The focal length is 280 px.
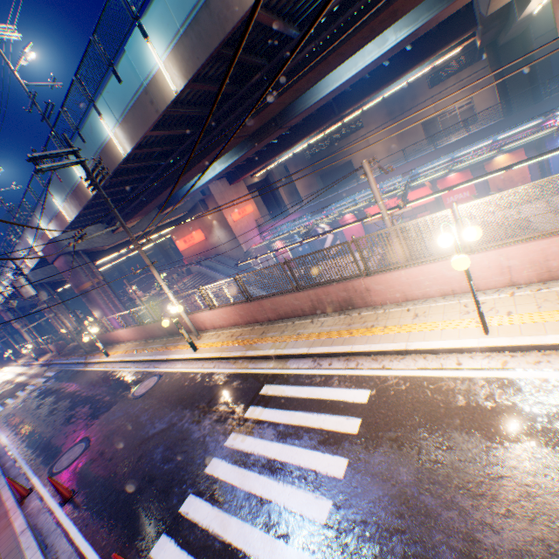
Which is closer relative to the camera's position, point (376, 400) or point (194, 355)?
point (376, 400)

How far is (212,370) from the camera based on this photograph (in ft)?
34.0

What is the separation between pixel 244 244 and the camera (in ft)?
120

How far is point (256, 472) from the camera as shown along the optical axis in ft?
18.2

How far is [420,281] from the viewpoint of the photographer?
741cm

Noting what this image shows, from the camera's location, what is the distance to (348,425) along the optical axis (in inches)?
217

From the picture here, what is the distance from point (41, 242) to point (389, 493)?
32.2m

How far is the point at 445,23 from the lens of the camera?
20234 mm

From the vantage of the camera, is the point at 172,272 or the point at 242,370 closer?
the point at 242,370

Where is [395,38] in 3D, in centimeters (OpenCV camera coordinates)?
(565, -1175, 1365)

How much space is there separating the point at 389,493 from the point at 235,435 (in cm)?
381

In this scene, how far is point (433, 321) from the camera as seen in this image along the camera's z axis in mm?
6668

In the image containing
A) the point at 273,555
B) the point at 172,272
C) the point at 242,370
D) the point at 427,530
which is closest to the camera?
the point at 427,530

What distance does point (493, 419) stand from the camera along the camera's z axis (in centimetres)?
435

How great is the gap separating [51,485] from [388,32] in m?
22.8

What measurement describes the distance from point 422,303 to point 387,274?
46.2 inches

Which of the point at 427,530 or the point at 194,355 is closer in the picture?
the point at 427,530

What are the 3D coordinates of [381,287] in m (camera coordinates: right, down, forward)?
(2.94, 0.24, 8.07)

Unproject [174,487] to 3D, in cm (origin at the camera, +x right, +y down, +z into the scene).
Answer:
(-234, 463, 621)

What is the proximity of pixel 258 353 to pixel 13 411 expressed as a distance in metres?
20.9

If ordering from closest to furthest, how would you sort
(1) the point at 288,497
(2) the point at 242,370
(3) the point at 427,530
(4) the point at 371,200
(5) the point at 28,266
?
(3) the point at 427,530 → (1) the point at 288,497 → (2) the point at 242,370 → (4) the point at 371,200 → (5) the point at 28,266

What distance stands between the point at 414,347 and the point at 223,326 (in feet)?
29.4

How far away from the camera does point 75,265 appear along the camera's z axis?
22906mm
